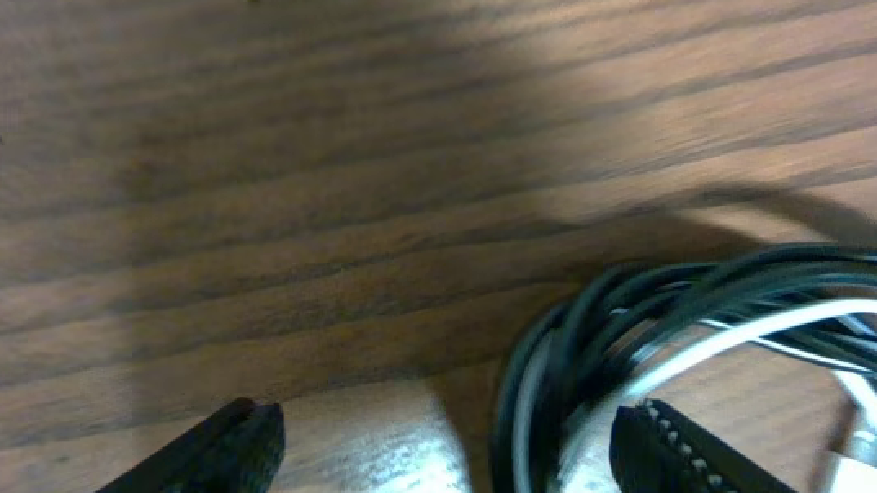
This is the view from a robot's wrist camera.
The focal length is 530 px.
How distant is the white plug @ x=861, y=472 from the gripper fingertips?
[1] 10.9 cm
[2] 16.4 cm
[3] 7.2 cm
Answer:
[1] 10.9 cm
